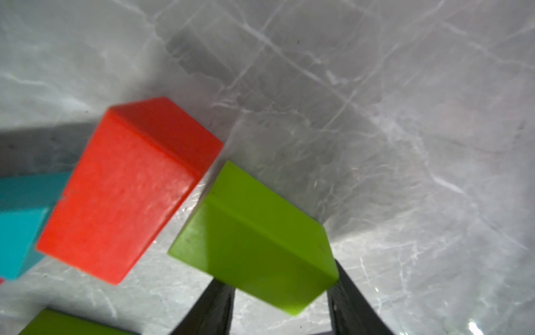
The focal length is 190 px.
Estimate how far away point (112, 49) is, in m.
0.069
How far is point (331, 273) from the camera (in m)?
0.073
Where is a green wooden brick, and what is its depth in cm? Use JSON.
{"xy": [248, 239], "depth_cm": 6.7}
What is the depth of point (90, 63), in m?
0.070
